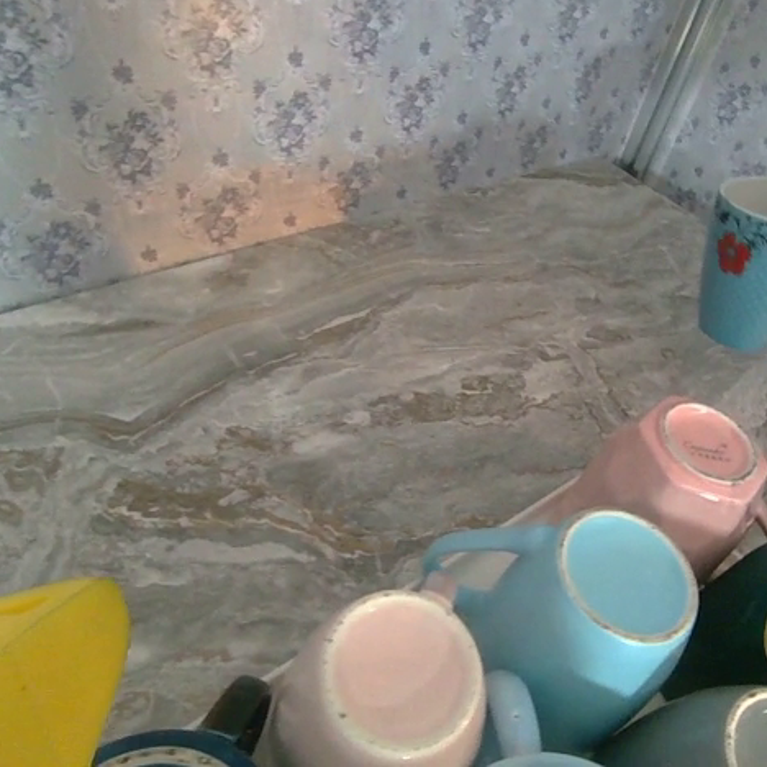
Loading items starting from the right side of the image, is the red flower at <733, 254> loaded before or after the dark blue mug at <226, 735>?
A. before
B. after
A

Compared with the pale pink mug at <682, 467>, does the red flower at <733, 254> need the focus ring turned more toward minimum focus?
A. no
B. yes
A

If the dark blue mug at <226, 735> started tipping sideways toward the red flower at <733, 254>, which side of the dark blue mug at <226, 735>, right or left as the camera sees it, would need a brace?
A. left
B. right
B

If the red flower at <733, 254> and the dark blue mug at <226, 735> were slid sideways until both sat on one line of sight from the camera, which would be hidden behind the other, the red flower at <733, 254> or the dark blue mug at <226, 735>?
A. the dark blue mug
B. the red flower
B

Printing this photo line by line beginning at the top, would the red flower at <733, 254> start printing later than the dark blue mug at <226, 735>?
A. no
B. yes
A

